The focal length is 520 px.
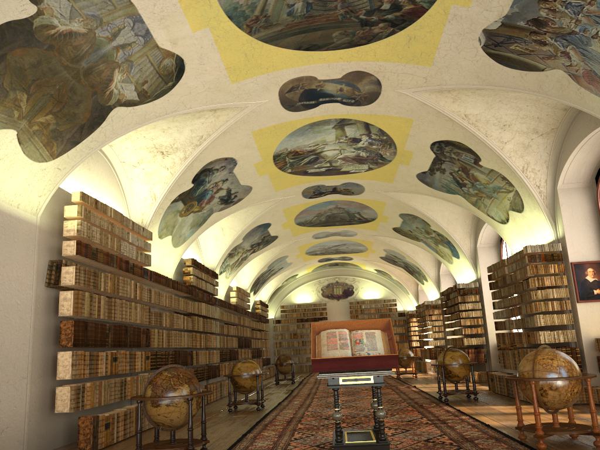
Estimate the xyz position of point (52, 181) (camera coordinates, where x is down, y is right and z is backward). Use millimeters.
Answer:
(-986, -4564, -9578)

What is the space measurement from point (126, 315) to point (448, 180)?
10.4 meters

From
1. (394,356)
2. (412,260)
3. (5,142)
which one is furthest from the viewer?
(412,260)

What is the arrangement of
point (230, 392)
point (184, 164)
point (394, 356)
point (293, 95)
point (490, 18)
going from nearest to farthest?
point (394, 356) → point (490, 18) → point (293, 95) → point (184, 164) → point (230, 392)

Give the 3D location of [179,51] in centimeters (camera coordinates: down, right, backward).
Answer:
(-335, -219, -944)

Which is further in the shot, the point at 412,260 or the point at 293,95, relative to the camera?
the point at 412,260

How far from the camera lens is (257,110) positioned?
1258 cm

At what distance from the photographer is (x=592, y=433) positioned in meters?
7.33

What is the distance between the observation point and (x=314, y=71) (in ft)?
37.3

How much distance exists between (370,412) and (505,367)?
553 cm

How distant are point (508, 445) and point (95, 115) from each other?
884cm

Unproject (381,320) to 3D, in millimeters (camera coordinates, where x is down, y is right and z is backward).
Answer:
(1318, 1261, -8070)

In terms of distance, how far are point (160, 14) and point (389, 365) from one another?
259 inches

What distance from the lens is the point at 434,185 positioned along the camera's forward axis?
17.4m

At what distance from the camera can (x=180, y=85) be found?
1038cm

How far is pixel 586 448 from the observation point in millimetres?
7299

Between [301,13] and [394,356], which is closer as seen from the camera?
[394,356]

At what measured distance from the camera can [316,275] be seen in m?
39.1

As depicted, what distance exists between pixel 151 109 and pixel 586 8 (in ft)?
25.8

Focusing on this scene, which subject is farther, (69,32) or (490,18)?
(490,18)

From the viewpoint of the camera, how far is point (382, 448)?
24.3 ft

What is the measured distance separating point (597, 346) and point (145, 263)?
1113 cm

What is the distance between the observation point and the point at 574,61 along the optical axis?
8943mm
